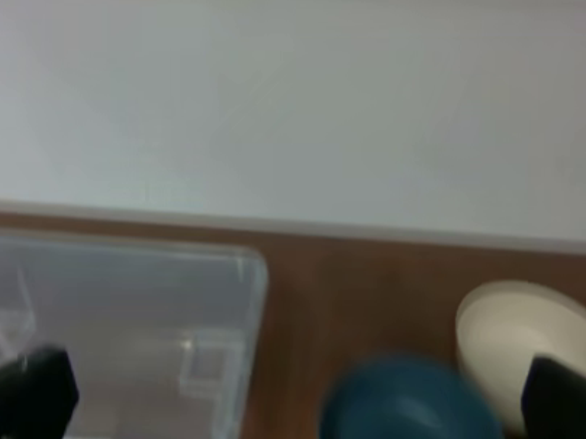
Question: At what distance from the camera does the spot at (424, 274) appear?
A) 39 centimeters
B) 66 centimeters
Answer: B

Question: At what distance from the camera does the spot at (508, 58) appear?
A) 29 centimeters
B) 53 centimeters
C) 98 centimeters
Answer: B

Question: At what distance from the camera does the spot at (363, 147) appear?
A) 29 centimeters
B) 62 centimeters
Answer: B

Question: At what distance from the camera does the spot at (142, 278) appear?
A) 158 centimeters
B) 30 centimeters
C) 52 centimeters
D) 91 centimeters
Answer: C

